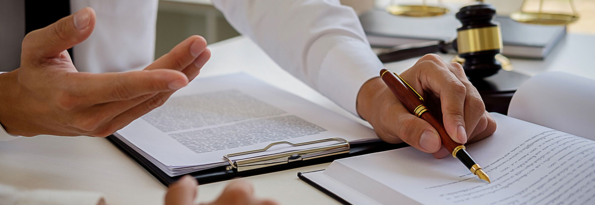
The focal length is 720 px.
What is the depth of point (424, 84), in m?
0.701
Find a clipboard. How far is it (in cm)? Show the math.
Position in the image: (263, 161)
Endpoints: (116, 147), (404, 147)
Span in pixels = 404 − 116 = 288 px
Physical span ≈ 26.1 cm
Depth = focal length × physical span ÷ span in pixels = 720 × 26.1 ÷ 288 = 65.2 cm
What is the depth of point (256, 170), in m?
0.642
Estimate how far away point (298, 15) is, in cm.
94.7
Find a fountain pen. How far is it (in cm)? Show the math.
Position in the image: (428, 117)
Endpoints: (382, 69), (488, 182)
Span in pixels = √((488 − 382)² + (182 − 69)²) = 155 px
Physical span ≈ 14.5 cm
Depth = focal length × physical span ÷ span in pixels = 720 × 14.5 ÷ 155 = 67.4 cm
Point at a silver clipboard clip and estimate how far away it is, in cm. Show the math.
Position in the image: (286, 154)
Endpoints: (225, 167), (348, 145)
Span in pixels = √((348 − 225)² + (167 − 145)²) = 125 px
Physical span ≈ 11.3 cm
Depth = focal length × physical span ÷ span in pixels = 720 × 11.3 ÷ 125 = 65.1 cm
